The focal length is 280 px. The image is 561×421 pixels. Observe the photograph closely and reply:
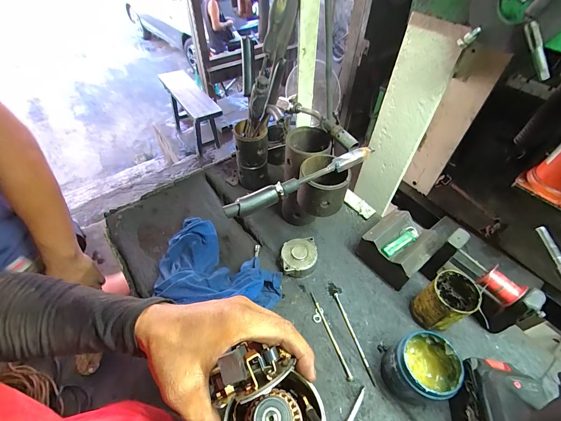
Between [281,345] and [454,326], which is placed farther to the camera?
[454,326]

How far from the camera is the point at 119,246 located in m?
0.66

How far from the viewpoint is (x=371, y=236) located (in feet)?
1.90

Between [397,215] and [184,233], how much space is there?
1.589 ft

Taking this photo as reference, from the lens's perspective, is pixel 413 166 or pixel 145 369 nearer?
pixel 413 166

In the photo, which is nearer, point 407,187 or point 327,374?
point 327,374

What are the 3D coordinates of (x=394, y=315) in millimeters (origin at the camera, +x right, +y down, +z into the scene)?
(229, 211, 558)

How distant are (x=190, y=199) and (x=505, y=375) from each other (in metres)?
0.71

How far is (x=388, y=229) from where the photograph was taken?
0.58m

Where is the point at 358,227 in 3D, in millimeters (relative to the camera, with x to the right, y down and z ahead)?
(194, 43, 690)

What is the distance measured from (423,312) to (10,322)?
0.59 metres

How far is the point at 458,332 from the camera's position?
1.775 feet

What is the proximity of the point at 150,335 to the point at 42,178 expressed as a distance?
0.43 meters

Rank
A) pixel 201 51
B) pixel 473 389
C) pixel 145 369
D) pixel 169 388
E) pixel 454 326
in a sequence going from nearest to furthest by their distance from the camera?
pixel 169 388
pixel 473 389
pixel 454 326
pixel 145 369
pixel 201 51

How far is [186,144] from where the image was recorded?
2.67 m

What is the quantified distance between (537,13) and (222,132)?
2.61 meters

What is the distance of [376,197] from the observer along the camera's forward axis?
0.88 meters

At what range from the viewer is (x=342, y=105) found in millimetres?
2142

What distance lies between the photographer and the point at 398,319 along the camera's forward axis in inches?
21.81

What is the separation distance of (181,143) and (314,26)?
242.5cm

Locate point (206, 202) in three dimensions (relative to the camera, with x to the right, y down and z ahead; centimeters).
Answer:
(-20.0, -2.2, 74.7)

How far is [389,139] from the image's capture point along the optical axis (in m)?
0.75

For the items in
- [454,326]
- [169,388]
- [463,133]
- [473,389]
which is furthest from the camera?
[463,133]
